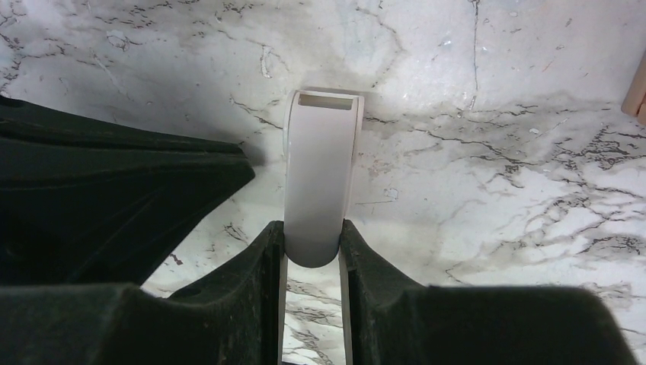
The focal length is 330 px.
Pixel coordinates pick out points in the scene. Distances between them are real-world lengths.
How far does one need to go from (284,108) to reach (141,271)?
8.7 centimetres

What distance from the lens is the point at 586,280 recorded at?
172 mm

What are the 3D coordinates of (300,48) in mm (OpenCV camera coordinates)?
(-9, -51, 123)

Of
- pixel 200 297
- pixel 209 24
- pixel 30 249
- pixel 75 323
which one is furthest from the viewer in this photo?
pixel 209 24

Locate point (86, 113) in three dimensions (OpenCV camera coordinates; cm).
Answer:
(-10.7, -3.2, 14.7)

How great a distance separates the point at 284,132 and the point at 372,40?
0.05m

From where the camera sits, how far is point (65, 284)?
0.342 ft

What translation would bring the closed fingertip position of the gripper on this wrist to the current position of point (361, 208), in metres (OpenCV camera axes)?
(0.023, -0.007, 0.012)

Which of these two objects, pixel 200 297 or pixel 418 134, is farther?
pixel 418 134

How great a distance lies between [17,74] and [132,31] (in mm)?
61

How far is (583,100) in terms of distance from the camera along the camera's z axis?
4.83 inches

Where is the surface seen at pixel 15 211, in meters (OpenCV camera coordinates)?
(-0.084, 0.007, 0.089)

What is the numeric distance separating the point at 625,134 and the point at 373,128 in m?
0.10

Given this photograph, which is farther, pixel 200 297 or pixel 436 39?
pixel 436 39

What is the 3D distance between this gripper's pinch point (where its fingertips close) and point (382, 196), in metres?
0.04

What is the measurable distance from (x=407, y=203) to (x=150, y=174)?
109 mm

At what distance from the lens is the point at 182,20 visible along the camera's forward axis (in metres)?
0.12

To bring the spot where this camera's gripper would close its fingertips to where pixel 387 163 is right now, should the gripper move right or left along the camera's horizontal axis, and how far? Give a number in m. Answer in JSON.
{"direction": "right", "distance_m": 0.033}

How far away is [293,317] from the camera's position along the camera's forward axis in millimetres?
215

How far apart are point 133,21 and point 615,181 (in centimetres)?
20.6

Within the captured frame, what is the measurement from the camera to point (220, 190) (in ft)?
0.45

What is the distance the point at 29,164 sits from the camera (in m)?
0.08

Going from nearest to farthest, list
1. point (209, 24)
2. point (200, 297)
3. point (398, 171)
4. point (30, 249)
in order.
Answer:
point (200, 297)
point (30, 249)
point (209, 24)
point (398, 171)

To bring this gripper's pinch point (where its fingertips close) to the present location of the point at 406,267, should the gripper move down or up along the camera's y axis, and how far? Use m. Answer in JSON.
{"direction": "down", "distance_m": 0.026}

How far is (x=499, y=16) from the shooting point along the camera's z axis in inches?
4.36

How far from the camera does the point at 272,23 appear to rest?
11.9 centimetres

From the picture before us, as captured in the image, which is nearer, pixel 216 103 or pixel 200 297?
pixel 200 297
